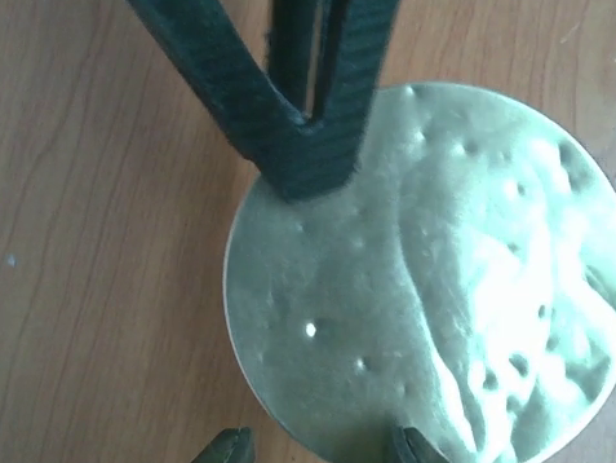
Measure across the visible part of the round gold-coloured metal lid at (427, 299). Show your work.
Real size ≈ 7.9 cm
Opposite edges: (272, 415), (601, 171)
Apparent size = √((601 − 272)² + (415 − 171)²) = 410 px
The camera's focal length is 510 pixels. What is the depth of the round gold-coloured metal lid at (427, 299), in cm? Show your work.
Depth = focal length × real size ÷ apparent size = 510 × 7.9 ÷ 410 = 9.8 cm
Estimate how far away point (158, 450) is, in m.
0.172
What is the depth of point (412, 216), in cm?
10.1
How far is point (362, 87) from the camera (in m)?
0.087
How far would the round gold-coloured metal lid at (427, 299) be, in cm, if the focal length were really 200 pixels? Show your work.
Depth = focal length × real size ÷ apparent size = 200 × 7.9 ÷ 410 = 3.9 cm
